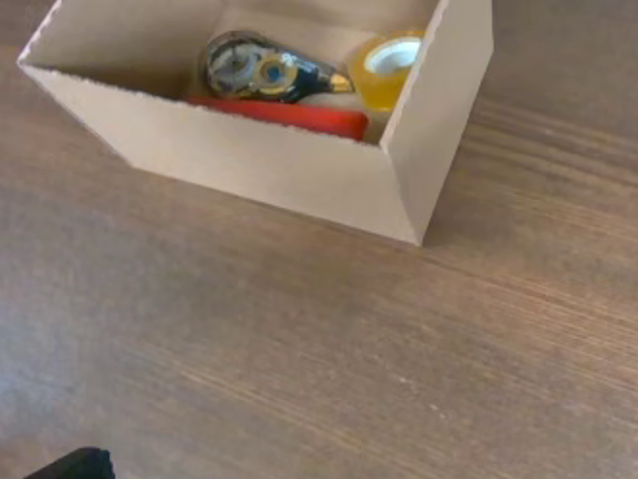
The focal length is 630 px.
the spot at (x=139, y=27) distance to camera: 14.7 inches
the spot at (x=212, y=187) distance to camera: 15.2 inches
the spot at (x=220, y=124) distance to camera: 11.1 inches
the spot at (x=273, y=137) distance to camera: 10.7 inches
